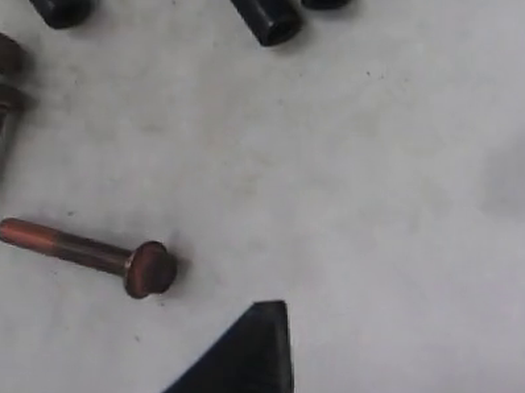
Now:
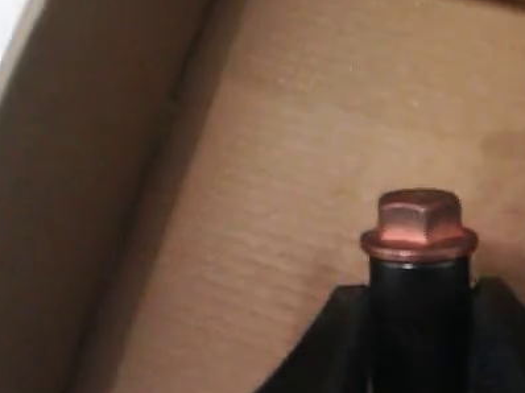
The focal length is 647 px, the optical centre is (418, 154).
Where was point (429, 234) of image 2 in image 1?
out of view
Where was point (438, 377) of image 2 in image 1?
out of view
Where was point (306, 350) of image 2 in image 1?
on the gripper
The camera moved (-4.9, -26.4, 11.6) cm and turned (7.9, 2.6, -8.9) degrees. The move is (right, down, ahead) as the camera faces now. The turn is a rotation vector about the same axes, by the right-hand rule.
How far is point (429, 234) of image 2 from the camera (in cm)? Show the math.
Match in image 1: out of view, so can't triangulate
Depth: about 10.3 cm
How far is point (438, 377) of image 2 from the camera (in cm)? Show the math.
Match in image 1: out of view, so can't triangulate
Depth: about 10.7 cm
